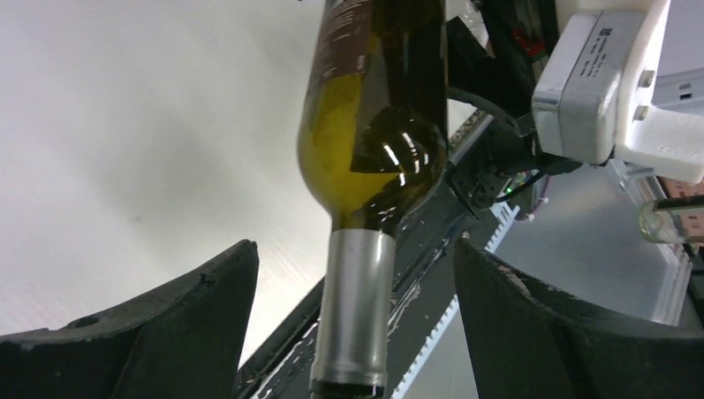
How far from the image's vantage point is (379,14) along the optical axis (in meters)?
0.174

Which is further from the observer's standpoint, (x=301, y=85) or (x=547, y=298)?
(x=301, y=85)

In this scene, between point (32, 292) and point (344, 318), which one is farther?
point (32, 292)

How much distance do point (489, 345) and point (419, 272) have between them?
32.1 centimetres

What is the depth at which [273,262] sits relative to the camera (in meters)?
0.345

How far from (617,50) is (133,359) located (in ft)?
0.520

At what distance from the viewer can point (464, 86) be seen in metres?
0.227

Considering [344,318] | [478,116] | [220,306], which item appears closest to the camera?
[220,306]

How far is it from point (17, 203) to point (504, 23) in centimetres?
32.2

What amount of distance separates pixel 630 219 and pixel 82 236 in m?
0.821

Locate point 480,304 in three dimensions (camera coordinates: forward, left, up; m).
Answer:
(0.112, -0.038, -0.031)

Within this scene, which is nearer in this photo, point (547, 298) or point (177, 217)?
point (547, 298)

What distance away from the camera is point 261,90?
360mm

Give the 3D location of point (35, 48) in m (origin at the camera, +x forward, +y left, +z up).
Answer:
(0.275, 0.227, 0.109)

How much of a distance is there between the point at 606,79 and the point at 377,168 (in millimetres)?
85

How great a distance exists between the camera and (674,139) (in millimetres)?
137

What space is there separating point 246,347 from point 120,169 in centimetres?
17.4

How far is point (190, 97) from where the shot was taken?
12.80 inches

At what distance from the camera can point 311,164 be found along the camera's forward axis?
0.172m

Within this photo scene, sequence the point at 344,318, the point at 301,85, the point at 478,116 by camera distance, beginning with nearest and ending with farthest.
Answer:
1. the point at 344,318
2. the point at 301,85
3. the point at 478,116

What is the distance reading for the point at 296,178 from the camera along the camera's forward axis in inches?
14.41

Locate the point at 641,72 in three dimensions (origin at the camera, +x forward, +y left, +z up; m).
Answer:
(0.124, -0.097, 0.043)

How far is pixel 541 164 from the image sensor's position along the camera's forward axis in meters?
0.430
